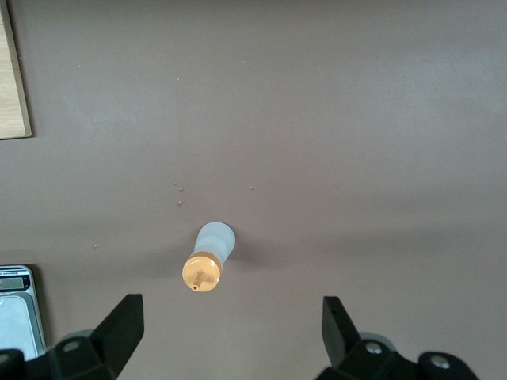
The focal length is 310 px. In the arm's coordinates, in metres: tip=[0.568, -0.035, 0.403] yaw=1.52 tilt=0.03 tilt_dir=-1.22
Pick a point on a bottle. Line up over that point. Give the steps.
Bottle: pixel (215, 243)
Spot straight below the gripper: (253, 195)
Gap right in the picture ≈ -0.059 m
Gap up in the picture ≈ -0.063 m
Picture right, in the arm's axes = (cos(yaw), sin(yaw)) = (cos(1.52), sin(1.52)) = (0.051, 0.999)
Picture up, in the arm's axes = (-sin(yaw), cos(yaw)) = (-0.999, 0.051)
Move = gap right × picture right + gap up × picture up = -0.059 × (0.051, 0.999) + (-0.063) × (-0.999, 0.051) = (0.060, -0.062) m
New position = tip + move = (0.568, -0.035) + (0.060, -0.062) = (0.628, -0.097) m
Distance to move = √(0.060² + (-0.062)²) = 0.086 m
Lined up before moving (within 0.02 m)? 0.086 ≥ 0.02, so no
